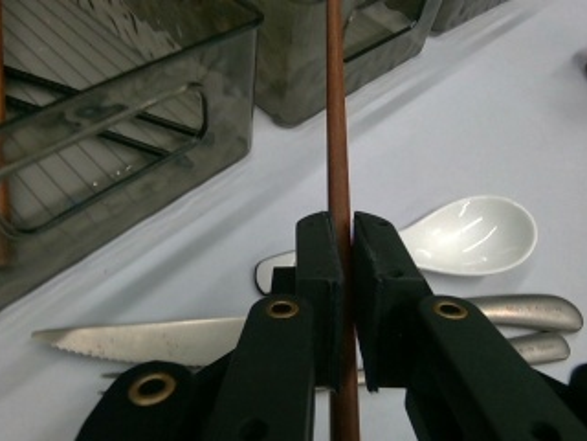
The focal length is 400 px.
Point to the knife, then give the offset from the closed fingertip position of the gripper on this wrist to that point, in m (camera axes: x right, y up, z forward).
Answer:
(145, 337), offset (-0.069, -0.037, 0.039)

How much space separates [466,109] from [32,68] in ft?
0.900

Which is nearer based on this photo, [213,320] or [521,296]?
[213,320]

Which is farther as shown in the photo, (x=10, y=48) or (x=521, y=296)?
(x=10, y=48)

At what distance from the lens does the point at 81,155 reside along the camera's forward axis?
0.671 ft

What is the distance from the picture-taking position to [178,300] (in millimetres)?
171

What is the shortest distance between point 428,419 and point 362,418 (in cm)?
9.2

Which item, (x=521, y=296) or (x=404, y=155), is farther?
(x=404, y=155)

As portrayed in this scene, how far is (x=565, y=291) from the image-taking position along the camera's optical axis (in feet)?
0.641

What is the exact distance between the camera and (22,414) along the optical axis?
0.140 metres

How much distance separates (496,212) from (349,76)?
0.118m

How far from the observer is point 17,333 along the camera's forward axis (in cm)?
15.5

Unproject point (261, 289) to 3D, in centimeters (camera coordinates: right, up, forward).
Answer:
(-1.4, -3.0, 17.5)

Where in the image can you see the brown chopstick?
(338, 138)

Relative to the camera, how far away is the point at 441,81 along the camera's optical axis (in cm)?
28.4

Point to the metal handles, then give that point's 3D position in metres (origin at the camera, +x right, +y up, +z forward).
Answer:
(523, 311), at (0.106, -0.042, 0.179)

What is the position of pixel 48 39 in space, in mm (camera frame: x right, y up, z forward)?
(-153, 113, 252)

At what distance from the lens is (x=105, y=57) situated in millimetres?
249

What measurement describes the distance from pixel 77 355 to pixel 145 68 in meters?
0.109

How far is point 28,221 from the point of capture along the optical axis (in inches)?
7.12
